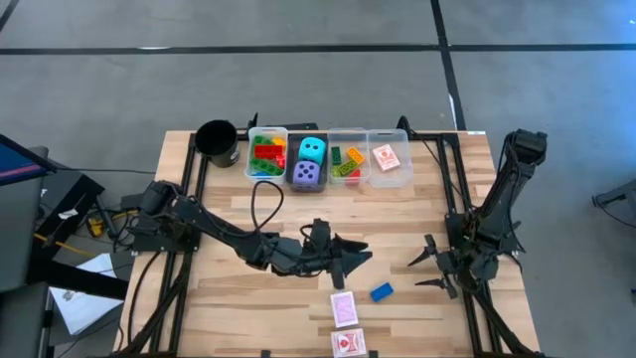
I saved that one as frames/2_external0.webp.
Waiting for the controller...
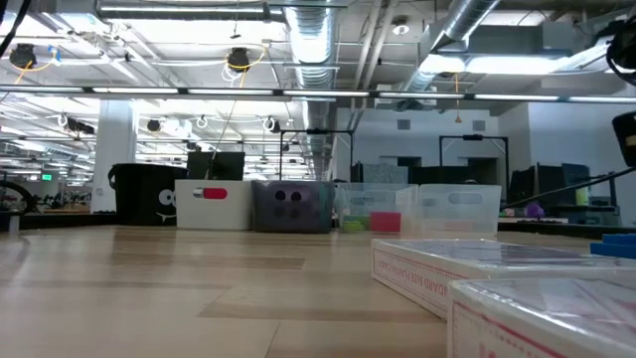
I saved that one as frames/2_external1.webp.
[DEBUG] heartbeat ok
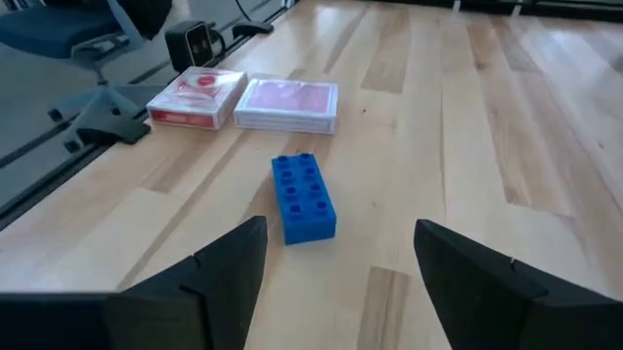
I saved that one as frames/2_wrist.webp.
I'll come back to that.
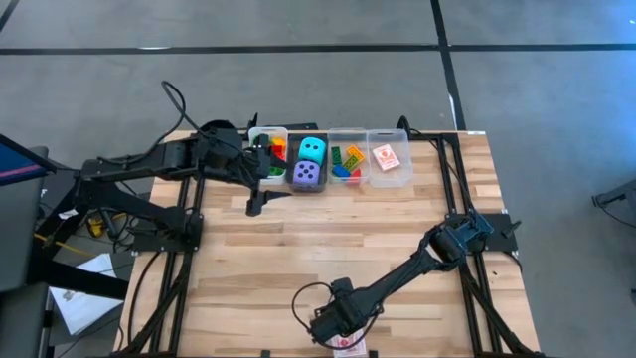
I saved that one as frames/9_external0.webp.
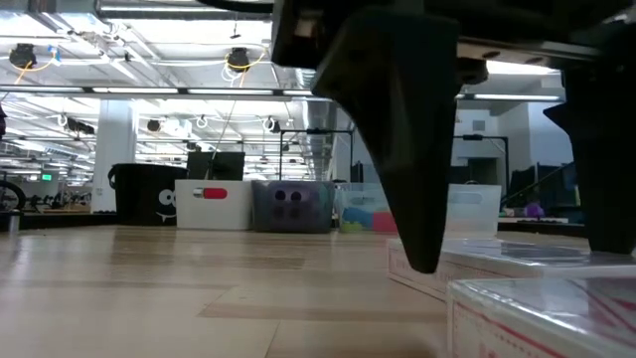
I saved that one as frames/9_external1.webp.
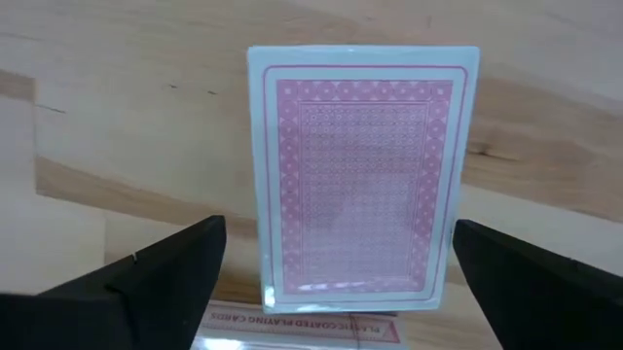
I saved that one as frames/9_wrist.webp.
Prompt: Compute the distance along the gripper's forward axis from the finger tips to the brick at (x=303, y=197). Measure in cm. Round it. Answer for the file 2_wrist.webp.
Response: Estimated 9 centimeters.

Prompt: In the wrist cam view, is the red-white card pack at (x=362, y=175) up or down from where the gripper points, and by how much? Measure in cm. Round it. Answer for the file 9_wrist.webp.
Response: Jog 2 centimeters up.

